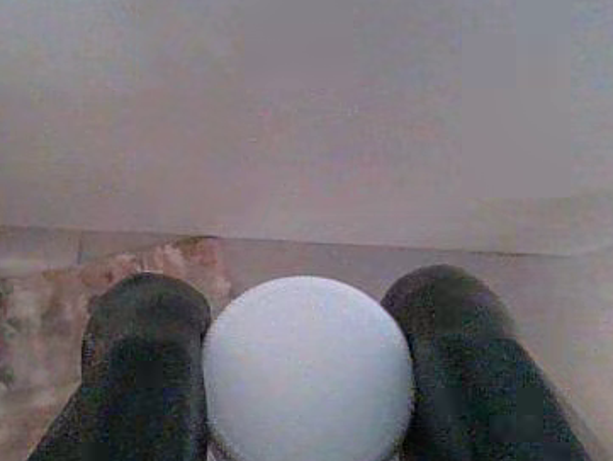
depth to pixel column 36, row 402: 62 centimetres
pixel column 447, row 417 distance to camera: 7 centimetres
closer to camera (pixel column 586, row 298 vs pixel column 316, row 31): pixel column 316, row 31
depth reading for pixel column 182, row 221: 57 centimetres
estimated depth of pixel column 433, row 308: 9 centimetres
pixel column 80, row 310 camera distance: 64 centimetres
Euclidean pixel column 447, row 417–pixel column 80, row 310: 61 centimetres
